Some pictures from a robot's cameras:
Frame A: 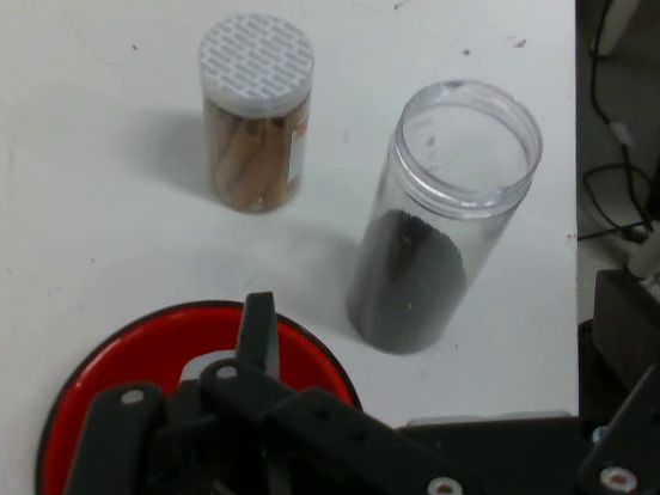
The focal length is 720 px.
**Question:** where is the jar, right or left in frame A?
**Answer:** right

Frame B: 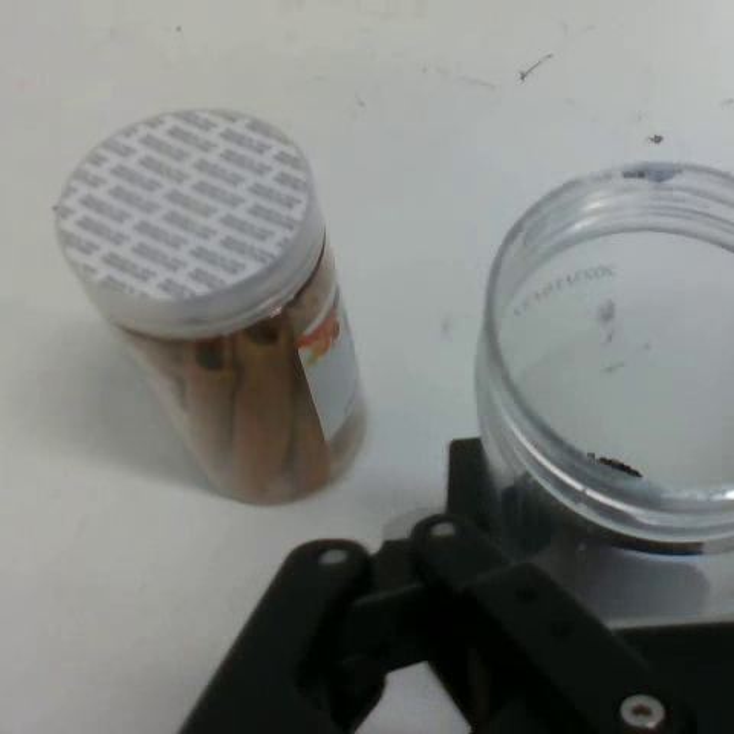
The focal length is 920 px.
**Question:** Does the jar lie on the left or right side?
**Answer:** left

